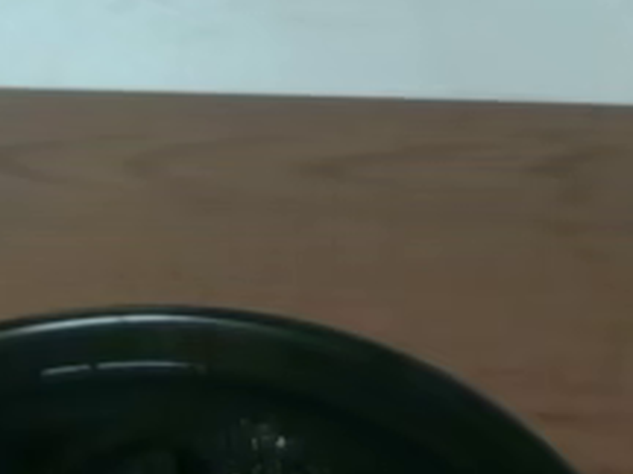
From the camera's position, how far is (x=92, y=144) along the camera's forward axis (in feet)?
1.93

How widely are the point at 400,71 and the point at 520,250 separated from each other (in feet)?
0.65

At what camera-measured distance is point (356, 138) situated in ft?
1.87

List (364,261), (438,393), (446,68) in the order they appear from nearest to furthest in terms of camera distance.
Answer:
(438,393) < (364,261) < (446,68)

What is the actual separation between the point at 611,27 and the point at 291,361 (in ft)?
1.08

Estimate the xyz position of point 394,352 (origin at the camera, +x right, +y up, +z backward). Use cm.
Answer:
(3.0, -4.4, -36.0)

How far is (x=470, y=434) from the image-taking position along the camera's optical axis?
0.33m

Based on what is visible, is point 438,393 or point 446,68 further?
point 446,68

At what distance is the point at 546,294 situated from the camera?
42.2 cm

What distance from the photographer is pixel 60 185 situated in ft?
1.77

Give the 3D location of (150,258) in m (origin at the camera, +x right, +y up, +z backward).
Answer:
(-0.079, -0.011, -0.469)

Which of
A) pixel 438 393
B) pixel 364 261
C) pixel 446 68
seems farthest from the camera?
pixel 446 68

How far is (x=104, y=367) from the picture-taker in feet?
1.25

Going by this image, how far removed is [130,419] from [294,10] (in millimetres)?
330

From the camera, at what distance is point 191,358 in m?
0.38

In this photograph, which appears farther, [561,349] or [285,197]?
[285,197]

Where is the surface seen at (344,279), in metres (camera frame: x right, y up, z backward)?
(0.014, -0.020, -0.442)

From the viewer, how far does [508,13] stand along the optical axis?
1.899 feet

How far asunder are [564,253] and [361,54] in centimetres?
22.3

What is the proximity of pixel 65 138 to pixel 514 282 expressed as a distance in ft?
1.00

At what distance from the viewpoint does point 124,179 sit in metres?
0.54

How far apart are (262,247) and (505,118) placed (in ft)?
0.66
